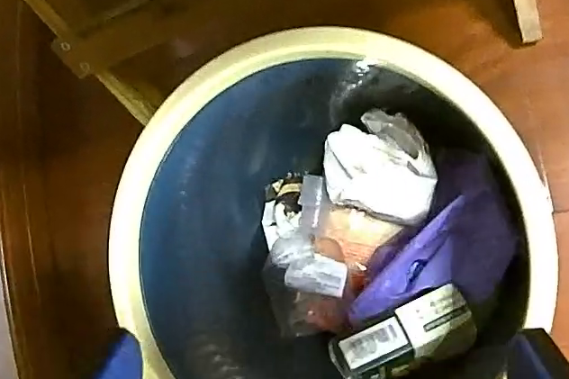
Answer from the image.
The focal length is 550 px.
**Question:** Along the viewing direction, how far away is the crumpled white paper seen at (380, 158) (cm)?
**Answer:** Roughly 34.6 cm.

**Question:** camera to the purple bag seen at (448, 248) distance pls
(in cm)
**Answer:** Somewhere near 34.7 cm.

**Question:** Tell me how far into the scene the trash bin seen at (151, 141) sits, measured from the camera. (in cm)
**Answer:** Its depth is about 29.2 cm.

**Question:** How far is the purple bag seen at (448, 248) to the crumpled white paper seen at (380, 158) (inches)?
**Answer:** roughly 2.9 in

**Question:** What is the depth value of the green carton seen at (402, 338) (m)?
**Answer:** Around 0.349 m.

